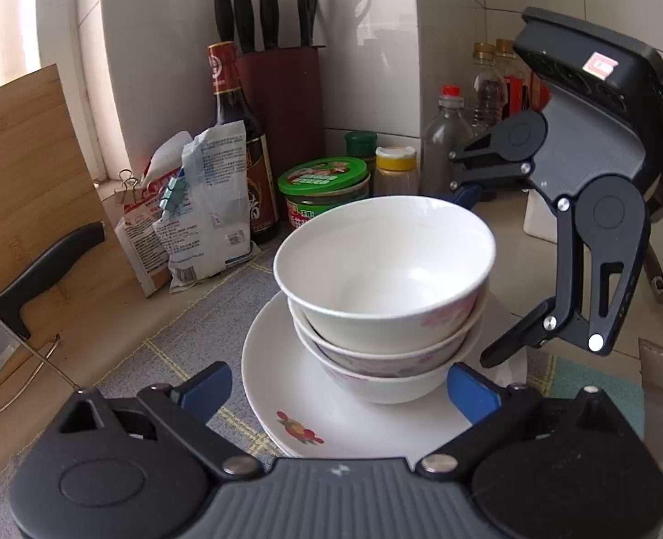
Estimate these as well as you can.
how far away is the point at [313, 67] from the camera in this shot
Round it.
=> Around 38 centimeters.
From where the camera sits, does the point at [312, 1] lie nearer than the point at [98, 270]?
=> Nope.
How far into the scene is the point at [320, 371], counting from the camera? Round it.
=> Its depth is about 22 centimeters.
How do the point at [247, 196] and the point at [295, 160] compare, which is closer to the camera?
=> The point at [247, 196] is closer to the camera.
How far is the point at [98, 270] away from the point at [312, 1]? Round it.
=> ~39 centimeters
